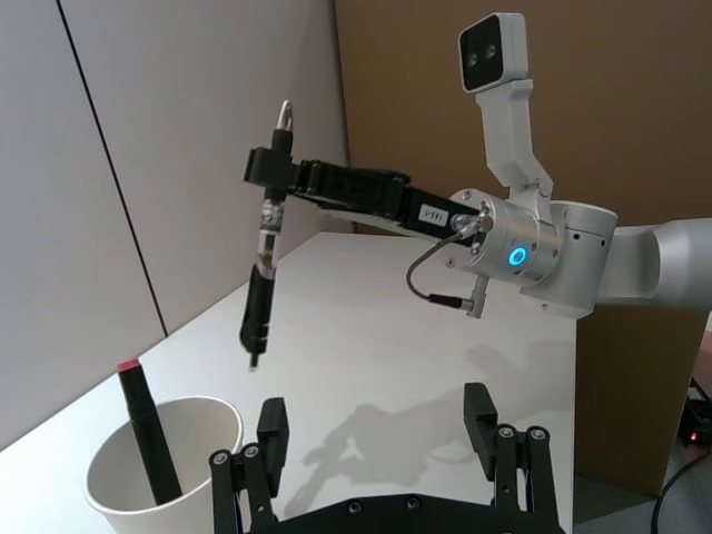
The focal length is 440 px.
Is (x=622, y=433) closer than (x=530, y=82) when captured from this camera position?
No

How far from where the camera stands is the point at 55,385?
1.566 ft

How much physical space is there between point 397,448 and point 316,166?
281mm

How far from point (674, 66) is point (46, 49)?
0.82 m

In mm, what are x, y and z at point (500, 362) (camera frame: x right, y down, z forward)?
(161, 115, 495)

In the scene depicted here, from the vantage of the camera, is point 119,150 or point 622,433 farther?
point 622,433

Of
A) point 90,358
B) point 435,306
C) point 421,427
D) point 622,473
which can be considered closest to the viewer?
point 421,427

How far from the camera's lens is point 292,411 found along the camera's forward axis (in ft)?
1.49

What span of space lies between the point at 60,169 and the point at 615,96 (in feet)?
2.58

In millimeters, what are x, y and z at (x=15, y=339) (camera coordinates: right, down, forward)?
(-347, 80, 439)

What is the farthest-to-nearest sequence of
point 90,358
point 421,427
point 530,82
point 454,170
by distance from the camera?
point 454,170 → point 90,358 → point 421,427 → point 530,82

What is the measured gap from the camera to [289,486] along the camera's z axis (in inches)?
14.47

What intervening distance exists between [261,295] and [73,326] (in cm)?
37.0

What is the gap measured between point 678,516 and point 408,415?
36.97 inches

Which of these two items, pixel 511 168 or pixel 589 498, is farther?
pixel 589 498

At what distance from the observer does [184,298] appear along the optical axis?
0.63m

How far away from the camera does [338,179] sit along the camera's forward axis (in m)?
0.23

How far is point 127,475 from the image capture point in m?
0.28

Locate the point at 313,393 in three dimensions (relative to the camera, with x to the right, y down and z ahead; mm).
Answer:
(-49, 144, 477)

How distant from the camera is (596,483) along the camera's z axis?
1045mm

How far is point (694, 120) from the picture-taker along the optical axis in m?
0.67

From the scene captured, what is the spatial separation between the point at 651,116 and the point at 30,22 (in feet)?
2.72

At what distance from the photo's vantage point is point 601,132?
2.387 ft
